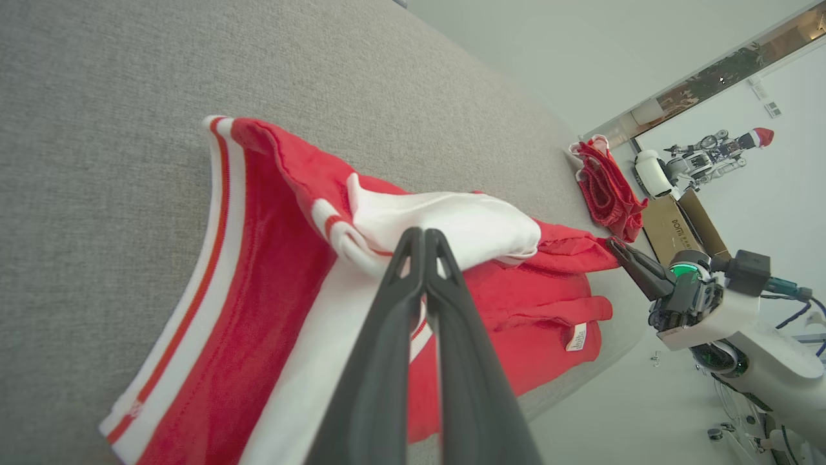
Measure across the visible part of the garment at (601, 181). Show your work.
True size ≈ 18.1 cm
Endpoints: (575, 143), (637, 234)
Size in pixels = √((637 − 575)² + (234 − 143)²) = 110 px
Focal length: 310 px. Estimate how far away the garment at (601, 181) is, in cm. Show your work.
Depth = focal length × true size / size in pixels = 310 × 18.1 / 110 = 51.0 cm
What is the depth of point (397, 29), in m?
0.33
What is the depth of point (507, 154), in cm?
38.0
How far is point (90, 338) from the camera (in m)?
0.11
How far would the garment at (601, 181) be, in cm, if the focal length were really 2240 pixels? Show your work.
Depth = focal length × true size / size in pixels = 2240 × 18.1 / 110 = 368.6 cm
